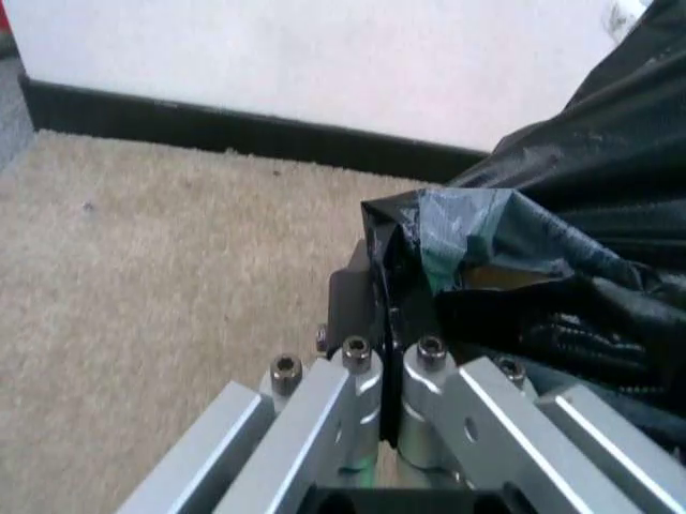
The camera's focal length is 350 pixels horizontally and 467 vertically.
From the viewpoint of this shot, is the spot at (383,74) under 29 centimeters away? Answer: nope
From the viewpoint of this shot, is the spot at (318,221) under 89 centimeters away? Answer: yep
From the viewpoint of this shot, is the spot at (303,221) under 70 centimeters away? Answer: yep
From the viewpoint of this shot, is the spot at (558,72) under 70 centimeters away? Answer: yep
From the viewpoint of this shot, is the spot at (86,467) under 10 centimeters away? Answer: nope
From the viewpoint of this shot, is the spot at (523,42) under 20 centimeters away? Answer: nope
